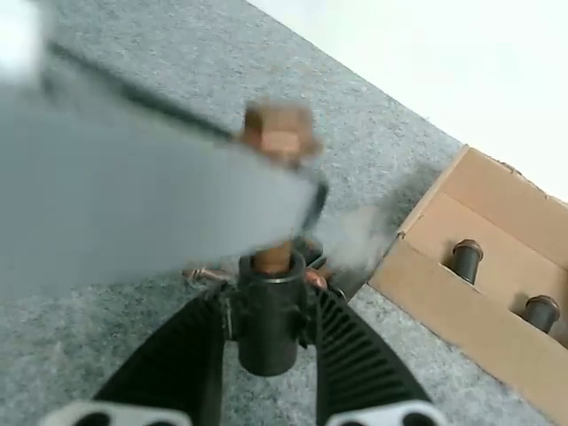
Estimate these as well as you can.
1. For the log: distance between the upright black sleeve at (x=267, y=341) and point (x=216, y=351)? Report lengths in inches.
0.8 inches
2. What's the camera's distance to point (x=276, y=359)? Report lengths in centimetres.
11.7 centimetres
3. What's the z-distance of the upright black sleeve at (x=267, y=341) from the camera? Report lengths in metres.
0.113 metres
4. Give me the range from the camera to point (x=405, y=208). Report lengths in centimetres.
33.5 centimetres
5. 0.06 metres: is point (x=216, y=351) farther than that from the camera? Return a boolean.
True
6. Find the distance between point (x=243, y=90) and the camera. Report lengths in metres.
0.390 metres
